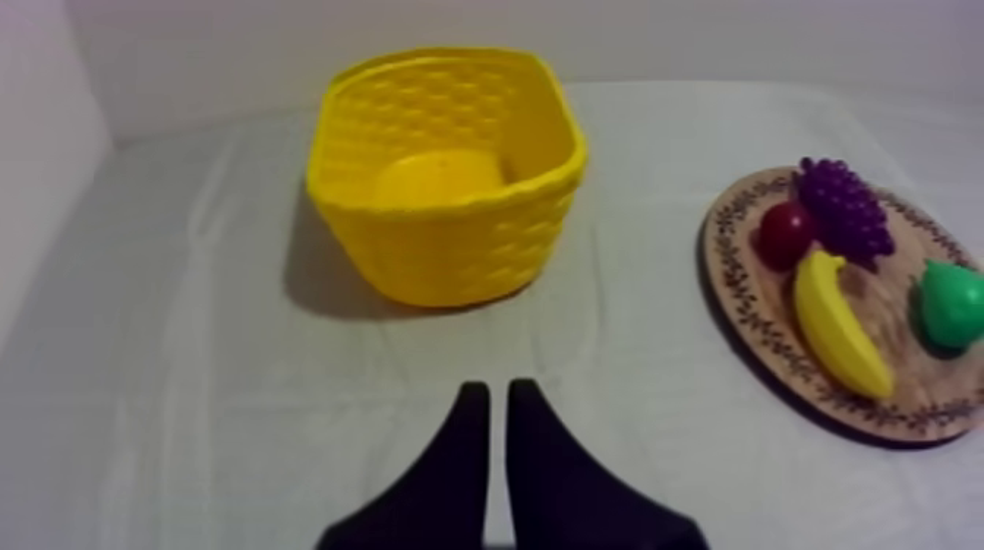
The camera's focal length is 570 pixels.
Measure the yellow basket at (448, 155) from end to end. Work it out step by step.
Actual size ≈ 17.7 cm
Edge pixels: (308, 177), (579, 177)
Apparent size = 579 - 308 = 271 px
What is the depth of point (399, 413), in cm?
36.6
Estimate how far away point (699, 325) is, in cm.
41.2
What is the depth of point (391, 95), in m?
0.502
